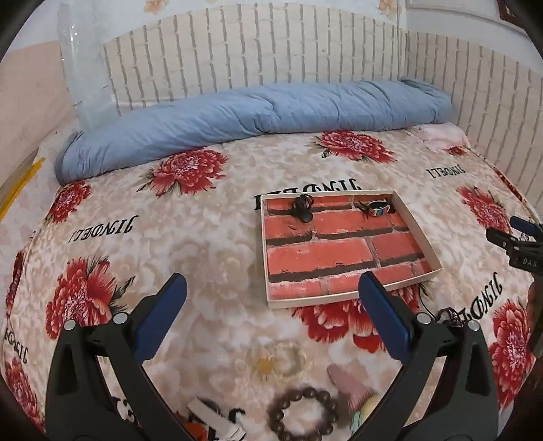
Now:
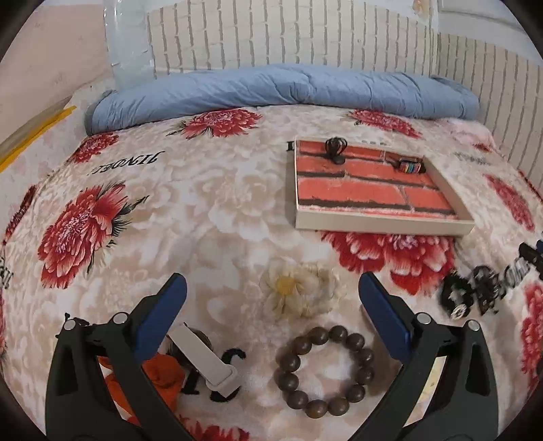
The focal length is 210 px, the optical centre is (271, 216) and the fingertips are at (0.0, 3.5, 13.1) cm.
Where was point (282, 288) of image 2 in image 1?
[263, 369]
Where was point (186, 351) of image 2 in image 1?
[202, 417]
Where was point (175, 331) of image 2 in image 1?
[191, 403]
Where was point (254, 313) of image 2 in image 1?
[246, 383]
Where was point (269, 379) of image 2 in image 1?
[264, 425]
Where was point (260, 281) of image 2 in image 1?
[246, 358]
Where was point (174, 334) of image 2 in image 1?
[191, 405]
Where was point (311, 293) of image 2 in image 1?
[285, 368]
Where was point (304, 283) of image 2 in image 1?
[280, 360]
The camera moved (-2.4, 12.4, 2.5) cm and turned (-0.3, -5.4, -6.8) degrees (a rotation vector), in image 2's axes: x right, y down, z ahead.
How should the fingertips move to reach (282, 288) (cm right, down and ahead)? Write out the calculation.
Same point in image 1: (263, 369)
Lens distortion: too large to triangulate
Depth: about 19.9 cm
Right of the camera: about 1.1 cm
Down from the camera: about 7.2 cm
Offset = (right, down, depth) - fingertips = (1.1, 7.2, 19.9) - (0.0, 3.5, 13.1) = (1.1, 3.7, 6.8) cm
Between the fingers? no
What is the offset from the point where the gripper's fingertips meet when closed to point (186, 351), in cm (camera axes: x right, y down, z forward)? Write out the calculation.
Same point in image 1: (202, 417)
Lens distortion: too large to triangulate
Depth: about 13.6 cm
Right of the camera: about -7.0 cm
Down from the camera: about 11.2 cm
Offset = (right, down, depth) - fingertips = (-7.0, 11.2, 13.6) - (0.0, 3.5, 13.1) = (-7.0, 7.7, 0.5) cm
Between the fingers? no
